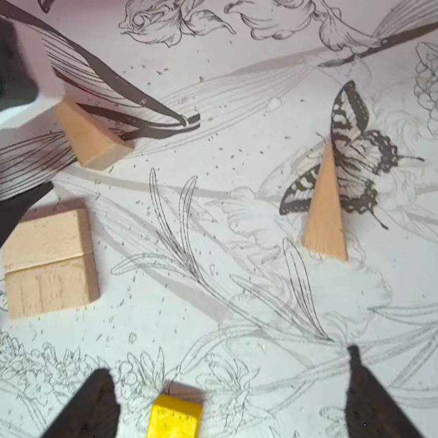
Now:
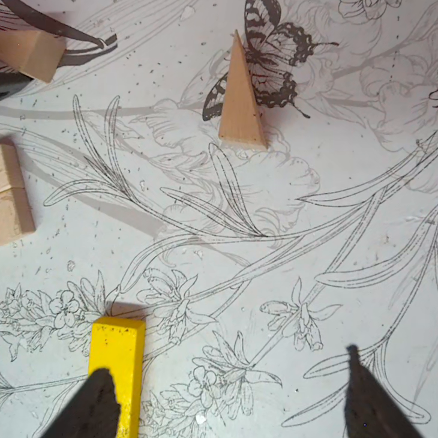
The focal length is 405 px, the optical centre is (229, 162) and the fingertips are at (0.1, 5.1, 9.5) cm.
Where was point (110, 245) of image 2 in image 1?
[174, 324]
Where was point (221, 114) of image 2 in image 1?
[303, 212]
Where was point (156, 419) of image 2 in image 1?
out of view
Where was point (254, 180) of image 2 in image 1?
[326, 282]
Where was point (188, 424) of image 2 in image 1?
out of view
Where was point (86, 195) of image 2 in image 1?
[154, 270]
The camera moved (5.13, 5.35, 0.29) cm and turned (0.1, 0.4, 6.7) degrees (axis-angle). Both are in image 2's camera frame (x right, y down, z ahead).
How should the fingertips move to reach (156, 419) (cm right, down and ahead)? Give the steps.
Same point in image 1: out of view, so can't triangulate
Estimated depth ≈ 25.1 cm
Right of the camera ≈ -4.6 cm
Down from the camera ≈ 14.9 cm
Offset = (right, down, depth) - fingertips = (-4.6, 14.9, 25.1) - (0.1, 5.1, 9.5) = (-4.7, 9.8, 15.6) cm
Would the fingertips close on that exact spot? no
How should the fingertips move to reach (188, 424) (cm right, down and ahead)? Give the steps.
Same point in image 1: out of view, so can't triangulate
Estimated depth ≈ 24.8 cm
Right of the camera ≈ -2.5 cm
Down from the camera ≈ 15.0 cm
Offset = (right, down, depth) - fingertips = (-2.5, 15.0, 24.8) - (0.1, 5.1, 9.5) = (-2.6, 9.9, 15.3) cm
Would the fingertips close on that exact spot? no
